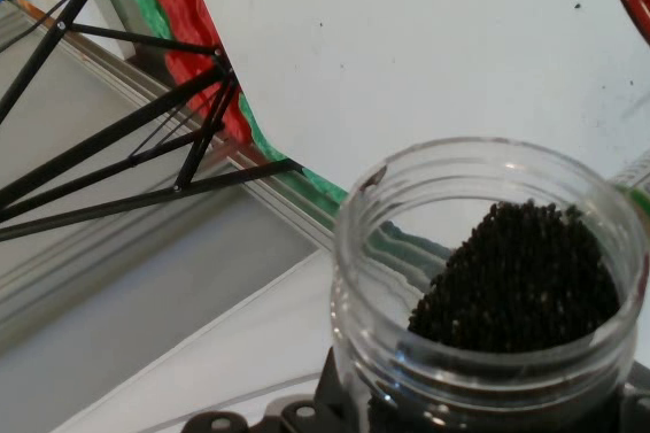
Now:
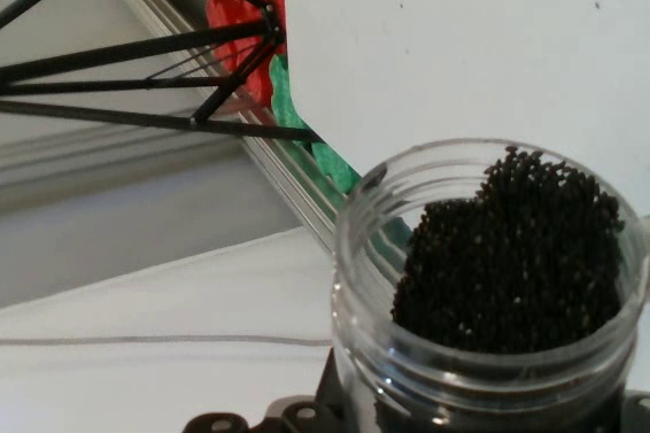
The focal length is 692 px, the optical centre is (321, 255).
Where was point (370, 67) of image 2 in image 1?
[316, 88]
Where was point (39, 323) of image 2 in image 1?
[96, 425]
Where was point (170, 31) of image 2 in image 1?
[147, 98]
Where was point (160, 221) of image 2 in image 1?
[183, 287]
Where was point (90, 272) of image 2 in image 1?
[130, 360]
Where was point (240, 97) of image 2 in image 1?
[225, 140]
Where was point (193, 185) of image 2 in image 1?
[205, 241]
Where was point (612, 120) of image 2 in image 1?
[547, 84]
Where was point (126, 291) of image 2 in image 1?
[169, 368]
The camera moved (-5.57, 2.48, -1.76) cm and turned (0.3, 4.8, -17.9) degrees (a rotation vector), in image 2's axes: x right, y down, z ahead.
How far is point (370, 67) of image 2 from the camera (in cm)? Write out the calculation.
In image 1: (316, 88)
Lens distortion: small
Without the rotation = (316, 88) rotated by (-0.3, -4.8, 17.9) degrees = (310, 89)
Disparity in x = 310 - 370 = -60 px
Pixels from centre = 310 - 321 = -11 px
Depth = (focal length * move right - pixels from centre * move ahead) / disparity = (692 * (-5.57) - (-11) * (-1.76)) / (-60) = (-3854.44 - 19.36) / (-60) = -3873.8 / (-60) = 64.6 cm
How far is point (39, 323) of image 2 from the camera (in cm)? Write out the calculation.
In image 1: (96, 425)
Lens distortion: small
Without the rotation = (96, 425) rotated by (-0.3, -4.8, 17.9) degrees = (-14, 345)
Disparity in x = -14 - 39 = -53 px
Pixels from centre = -14 - 321 = -335 px
Depth = (focal length * move right - pixels from centre * move ahead) / disparity = (692 * (-5.57) - (-335) * (-1.76)) / (-53) = (-3854.44 - 589.6) / (-53) = -4444.04 / (-53) = 83.8 cm
